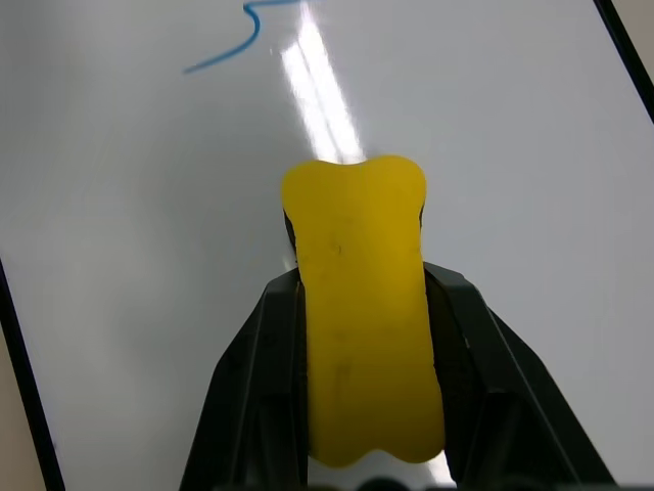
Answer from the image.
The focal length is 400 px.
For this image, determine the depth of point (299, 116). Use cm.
12.7 centimeters

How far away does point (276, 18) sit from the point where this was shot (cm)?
12.9 centimeters

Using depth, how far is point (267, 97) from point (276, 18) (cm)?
2.7 centimeters

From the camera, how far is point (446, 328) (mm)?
74 millimeters

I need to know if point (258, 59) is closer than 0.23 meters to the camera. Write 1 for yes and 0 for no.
1

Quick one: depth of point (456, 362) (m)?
0.068 meters

